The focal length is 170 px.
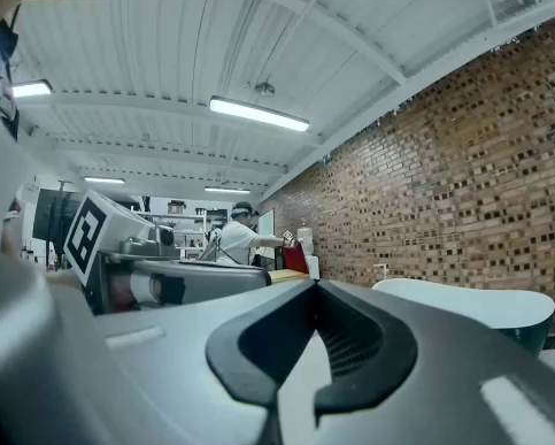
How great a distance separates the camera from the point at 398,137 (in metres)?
1.34

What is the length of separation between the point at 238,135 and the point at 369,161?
83.30 inches

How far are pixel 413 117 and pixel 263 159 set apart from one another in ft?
9.75

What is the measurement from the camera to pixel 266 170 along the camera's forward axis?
386.1cm

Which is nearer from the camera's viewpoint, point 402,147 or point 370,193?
point 402,147

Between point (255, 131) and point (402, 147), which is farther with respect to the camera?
point (255, 131)

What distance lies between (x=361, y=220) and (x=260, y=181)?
3.56 metres

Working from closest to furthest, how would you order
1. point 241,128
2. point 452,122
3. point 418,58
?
point 452,122, point 418,58, point 241,128

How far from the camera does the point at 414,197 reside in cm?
126.4

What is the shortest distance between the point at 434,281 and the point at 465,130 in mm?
1322

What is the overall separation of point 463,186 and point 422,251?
67.1 centimetres

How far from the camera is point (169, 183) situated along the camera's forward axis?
4459 millimetres

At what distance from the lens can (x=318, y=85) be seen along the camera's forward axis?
5.292ft

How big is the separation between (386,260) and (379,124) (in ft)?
5.04

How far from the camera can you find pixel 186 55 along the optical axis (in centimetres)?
124.2

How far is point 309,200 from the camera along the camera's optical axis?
2976 millimetres

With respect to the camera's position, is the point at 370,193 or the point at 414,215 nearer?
the point at 414,215

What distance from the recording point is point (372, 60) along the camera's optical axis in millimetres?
1027

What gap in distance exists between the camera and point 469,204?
2.655ft

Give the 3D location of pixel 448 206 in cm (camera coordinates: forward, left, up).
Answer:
(97.2, -135.8, 8.5)

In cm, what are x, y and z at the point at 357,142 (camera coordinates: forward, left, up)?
(187.0, -99.0, 101.3)

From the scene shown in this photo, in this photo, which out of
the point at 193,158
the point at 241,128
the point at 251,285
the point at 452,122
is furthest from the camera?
the point at 193,158

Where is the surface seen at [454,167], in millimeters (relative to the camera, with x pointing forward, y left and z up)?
(884, -1389, 405)
